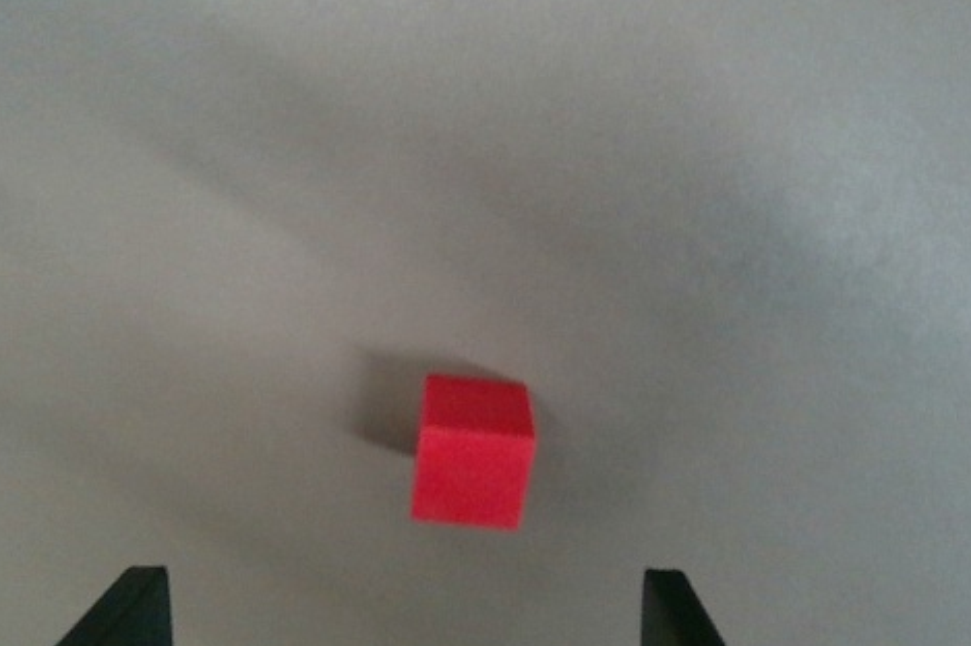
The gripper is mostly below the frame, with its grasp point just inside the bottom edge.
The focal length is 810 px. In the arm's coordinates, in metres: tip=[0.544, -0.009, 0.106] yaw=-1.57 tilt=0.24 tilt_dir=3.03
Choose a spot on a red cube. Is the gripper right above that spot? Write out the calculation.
Red cube: at (471, 450)
Where the gripper would land: (427, 450)
Error right in the image ≈ 0.012 m
Error up in the image ≈ -0.001 m
Image right, in the arm's axes = (cos(yaw), sin(yaw)) = (cos(-1.57), sin(-1.57)) = (0.001, -1.000)
Image up, in the arm's axes = (-sin(yaw), cos(yaw)) = (1.000, 0.001)
Move = error right * image right + error up * image up = 0.012 * (0.001, -1.000) + (-0.001) * (1.000, 0.001) = (-0.001, -0.012) m
Target = tip + move = (0.544, -0.009) + (-0.001, -0.012) = (0.543, -0.021) m
Length of the move = sqrt((-0.001)^2 + (-0.012)^2) = 0.012 m
Lined up (within 0.02 m)? 0.012 < 0.02, so yes
